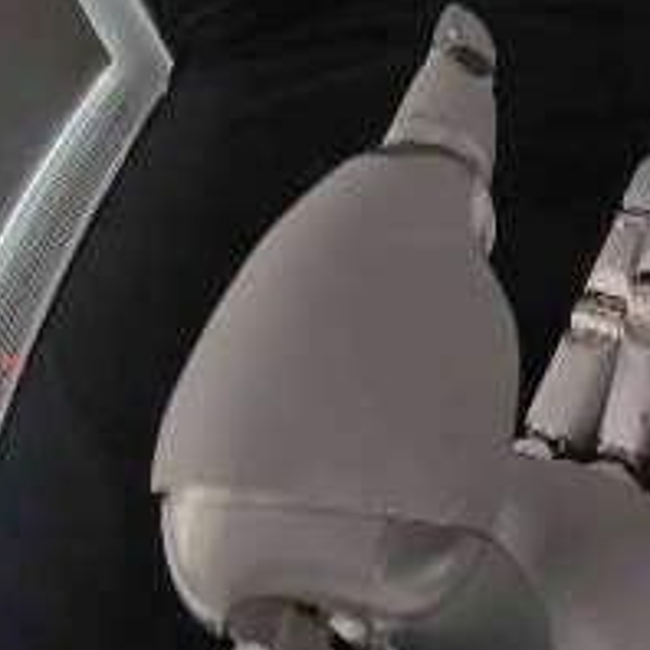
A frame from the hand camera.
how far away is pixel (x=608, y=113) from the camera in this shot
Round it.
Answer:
69cm
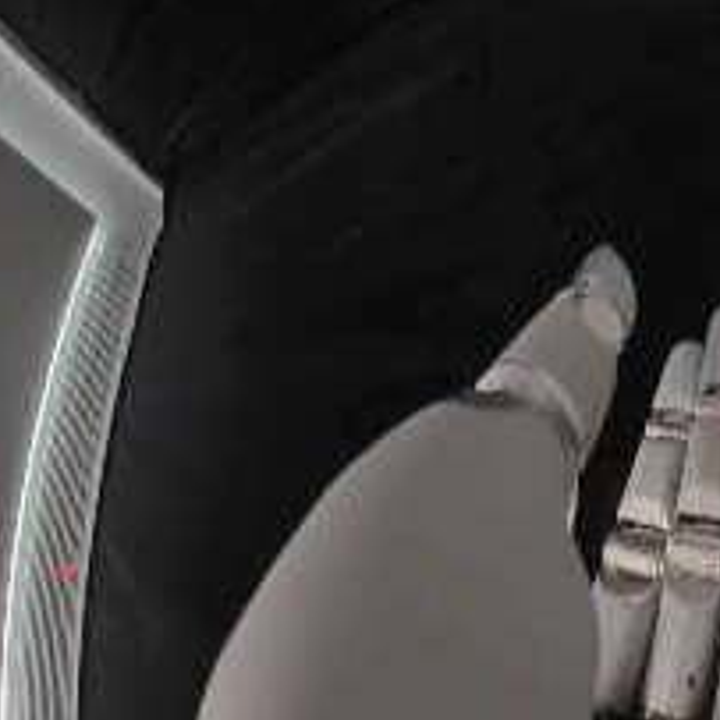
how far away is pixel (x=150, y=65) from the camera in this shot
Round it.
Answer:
145cm
